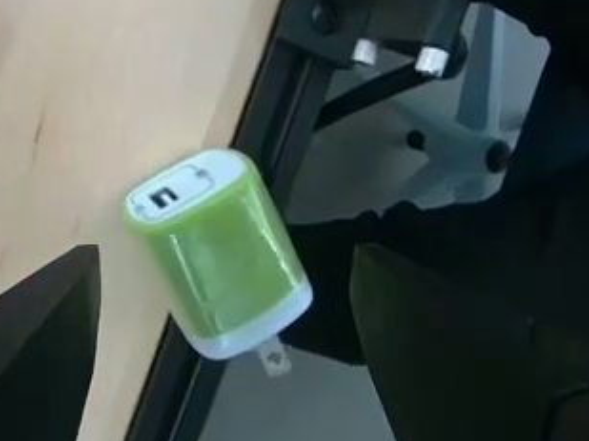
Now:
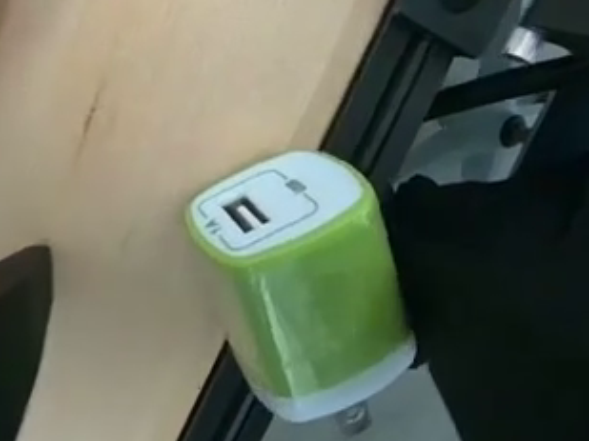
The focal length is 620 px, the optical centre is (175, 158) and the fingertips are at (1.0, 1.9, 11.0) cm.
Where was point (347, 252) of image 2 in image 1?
[235, 209]
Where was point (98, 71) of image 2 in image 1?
[41, 99]
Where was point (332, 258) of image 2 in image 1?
[223, 214]
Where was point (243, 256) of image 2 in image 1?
[156, 224]
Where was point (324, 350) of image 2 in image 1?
[232, 293]
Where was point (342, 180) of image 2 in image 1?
[233, 162]
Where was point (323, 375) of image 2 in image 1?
[234, 314]
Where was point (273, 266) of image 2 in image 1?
[180, 229]
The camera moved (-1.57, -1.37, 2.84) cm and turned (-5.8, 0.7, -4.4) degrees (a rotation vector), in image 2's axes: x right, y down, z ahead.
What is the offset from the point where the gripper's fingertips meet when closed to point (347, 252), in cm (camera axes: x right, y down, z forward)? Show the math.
Match in image 1: (235, 209)
Lens distortion: small
With the camera's turn undone = (235, 209) rotated by (5.8, -0.7, 4.4) degrees = (226, 150)
Disparity in x = 226 - 347 = -121 px
Pixels from centre = 226 - 175 = 51 px
Depth = (focal length * move right - pixels from centre * move ahead) / disparity = (620 * (-1.57) - 51 * 2.84) / (-121) = (-973.4 - 144.84) / (-121) = -1118.24 / (-121) = 9.2 cm
Right of the camera = (x - centre x) * depth / focal length = (347 - 175) * 9.2 / 620 = 2.6 cm
Down from the camera = (y - centre y) * depth / focal length = (252 - 158) * 9.2 / 620 = 1.4 cm
From the fingertips = (right, down, depth) - fingertips = (2.6, 1.4, 9.2) - (1.0, 1.9, 11.0) = (1.6, -0.5, -1.8) cm
Between the fingers? maybe
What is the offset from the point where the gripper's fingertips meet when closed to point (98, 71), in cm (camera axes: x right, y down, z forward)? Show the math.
Match in image 1: (41, 99)
Lens distortion: small
With the camera's turn undone = (41, 99) rotated by (5.8, -0.7, 4.4) degrees = (38, 24)
Disparity in x = 38 - 98 = -60 px
Pixels from centre = 38 - 175 = -137 px
Depth = (focal length * move right - pixels from centre * move ahead) / disparity = (620 * (-1.57) - (-137) * 2.84) / (-60) = (-973.4 - (-389.08)) / (-60) = -584.32 / (-60) = 9.7 cm
Right of the camera = (x - centre x) * depth / focal length = (98 - 175) * 9.7 / 620 = -1.2 cm
Down from the camera = (y - centre y) * depth / focal length = (71 - 158) * 9.7 / 620 = -1.4 cm
From the fingertips = (right, down, depth) - fingertips = (-1.2, -1.4, 9.7) - (1.0, 1.9, 11.0) = (-2.2, -3.3, -1.3) cm
Between the fingers? no
